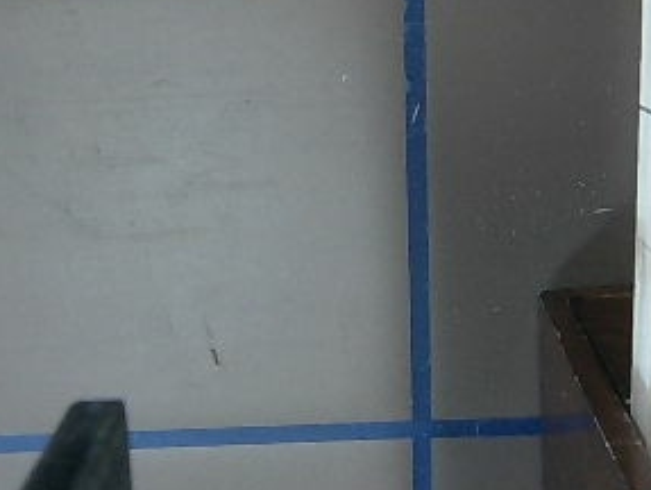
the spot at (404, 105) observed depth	49 cm
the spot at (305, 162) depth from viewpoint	50 cm
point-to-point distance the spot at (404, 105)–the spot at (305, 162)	5 cm
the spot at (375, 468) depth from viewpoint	55 cm
